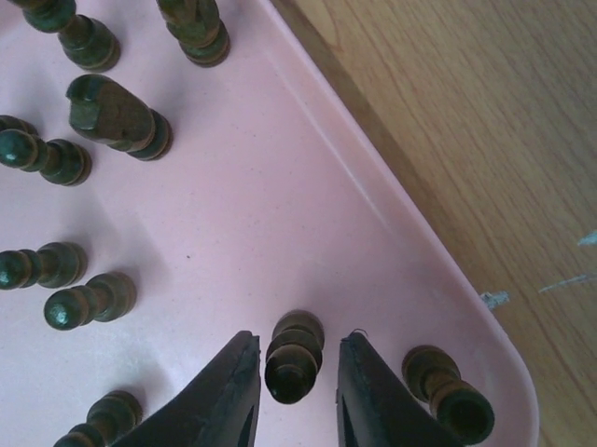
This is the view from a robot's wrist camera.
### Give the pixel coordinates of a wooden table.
x=467, y=139

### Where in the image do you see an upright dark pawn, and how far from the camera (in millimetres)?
x=292, y=372, 84 millimeters

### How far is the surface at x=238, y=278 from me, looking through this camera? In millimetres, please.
Roughly 122 millimeters

